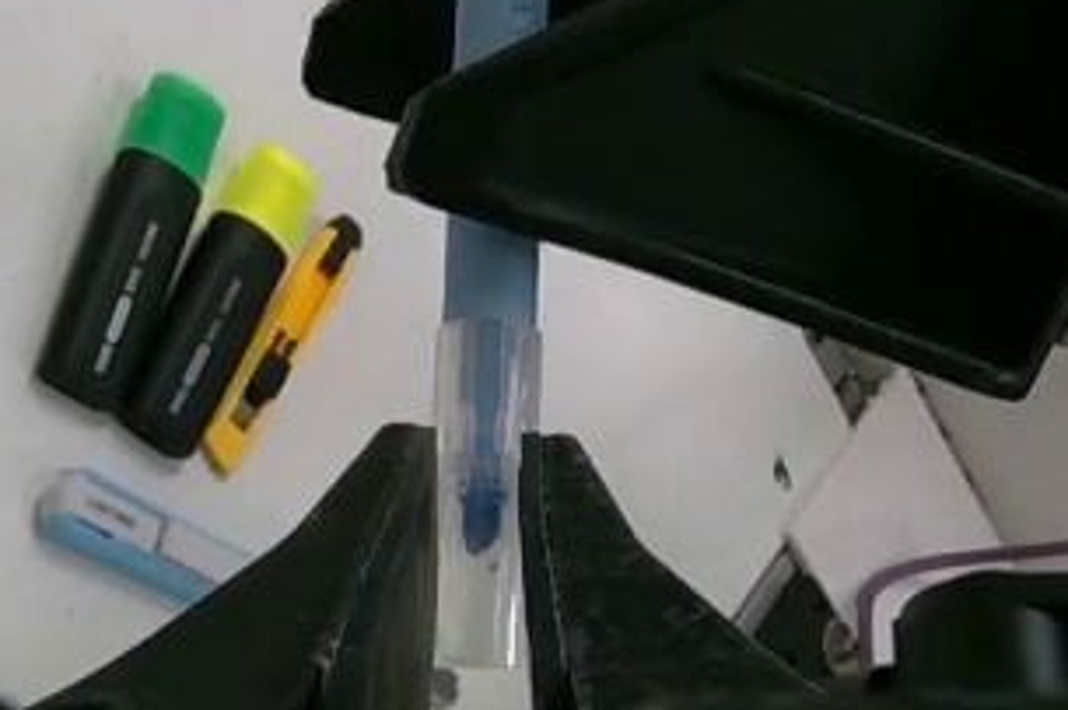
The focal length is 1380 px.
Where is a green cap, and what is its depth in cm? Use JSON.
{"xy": [176, 120], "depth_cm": 39.3}
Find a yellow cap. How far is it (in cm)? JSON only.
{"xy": [267, 190], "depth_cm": 41.1}
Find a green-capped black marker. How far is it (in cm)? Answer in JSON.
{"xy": [152, 190], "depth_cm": 37.7}
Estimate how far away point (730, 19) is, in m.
0.15
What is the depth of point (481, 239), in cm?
15.1
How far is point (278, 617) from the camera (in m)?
0.09
